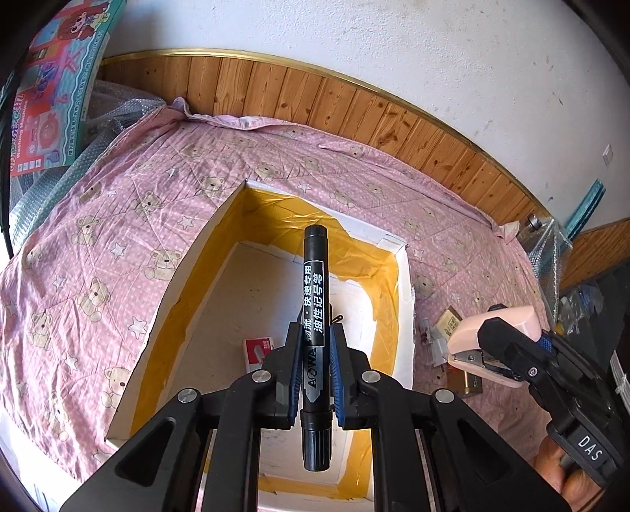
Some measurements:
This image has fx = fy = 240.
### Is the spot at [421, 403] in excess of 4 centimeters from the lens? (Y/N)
Y

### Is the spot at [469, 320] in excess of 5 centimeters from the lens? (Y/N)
Y

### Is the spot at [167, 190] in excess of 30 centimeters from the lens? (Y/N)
Y

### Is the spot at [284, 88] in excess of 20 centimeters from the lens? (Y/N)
Y

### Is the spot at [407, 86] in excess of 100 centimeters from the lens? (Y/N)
N

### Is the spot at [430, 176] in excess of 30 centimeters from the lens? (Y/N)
Y

